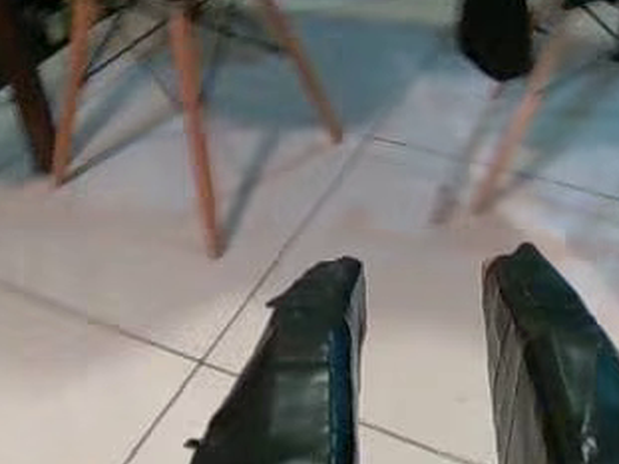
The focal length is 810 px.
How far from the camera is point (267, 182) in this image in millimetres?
1375

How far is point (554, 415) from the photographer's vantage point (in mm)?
70

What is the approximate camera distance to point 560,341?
77 millimetres

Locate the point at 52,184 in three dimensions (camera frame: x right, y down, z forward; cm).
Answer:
(-43.6, -8.3, 139.7)

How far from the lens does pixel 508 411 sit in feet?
0.284

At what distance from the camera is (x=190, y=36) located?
112.9 centimetres

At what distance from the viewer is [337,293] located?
0.087 m

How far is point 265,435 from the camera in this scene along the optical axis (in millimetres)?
68

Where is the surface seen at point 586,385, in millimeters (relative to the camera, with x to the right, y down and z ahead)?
(24, 13, 71)

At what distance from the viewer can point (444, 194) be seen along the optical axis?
1330mm

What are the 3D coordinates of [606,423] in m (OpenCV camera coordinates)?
(0.025, 0.016, 0.067)

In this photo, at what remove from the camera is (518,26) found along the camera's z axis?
1.048m
